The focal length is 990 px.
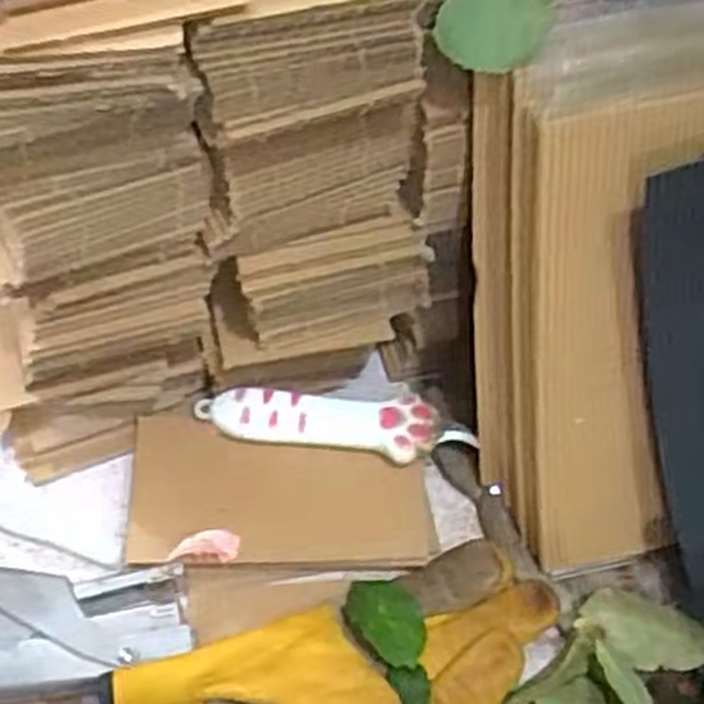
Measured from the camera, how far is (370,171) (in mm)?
412

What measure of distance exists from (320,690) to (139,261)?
192 mm

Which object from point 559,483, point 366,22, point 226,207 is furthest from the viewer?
point 559,483

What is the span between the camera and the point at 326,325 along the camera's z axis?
0.46 m

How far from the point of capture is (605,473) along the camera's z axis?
43.9 cm

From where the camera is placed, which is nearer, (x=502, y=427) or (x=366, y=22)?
(x=366, y=22)

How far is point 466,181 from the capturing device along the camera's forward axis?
1.371 feet

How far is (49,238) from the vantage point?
1.235ft

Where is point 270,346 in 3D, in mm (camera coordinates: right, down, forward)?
(-38, -3, 464)

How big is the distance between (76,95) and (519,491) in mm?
262

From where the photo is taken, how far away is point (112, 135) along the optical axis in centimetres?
35.7

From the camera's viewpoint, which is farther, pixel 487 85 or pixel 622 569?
pixel 622 569

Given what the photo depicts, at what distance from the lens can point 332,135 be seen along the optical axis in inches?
15.27

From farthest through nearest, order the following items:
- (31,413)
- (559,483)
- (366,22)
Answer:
(31,413), (559,483), (366,22)

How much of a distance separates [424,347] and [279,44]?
0.695 feet

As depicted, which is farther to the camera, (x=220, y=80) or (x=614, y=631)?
(x=614, y=631)

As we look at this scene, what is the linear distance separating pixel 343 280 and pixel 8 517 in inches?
8.04

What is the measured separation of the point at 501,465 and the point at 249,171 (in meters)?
0.18

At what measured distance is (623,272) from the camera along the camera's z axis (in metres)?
0.40

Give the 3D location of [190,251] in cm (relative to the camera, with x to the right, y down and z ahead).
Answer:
(-6.7, -4.2, 41.3)

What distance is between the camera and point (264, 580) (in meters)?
0.46

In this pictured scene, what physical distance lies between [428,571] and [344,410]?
8.8 centimetres

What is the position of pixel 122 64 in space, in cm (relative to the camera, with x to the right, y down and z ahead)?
(-7.3, -9.1, 31.9)
